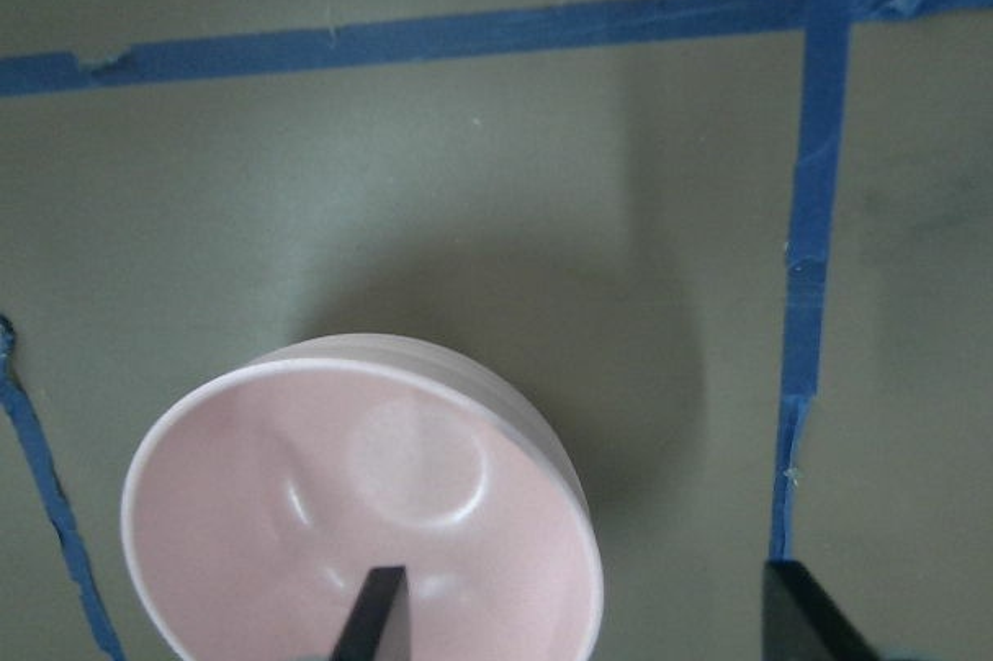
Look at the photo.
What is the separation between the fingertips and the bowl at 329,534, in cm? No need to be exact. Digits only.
11
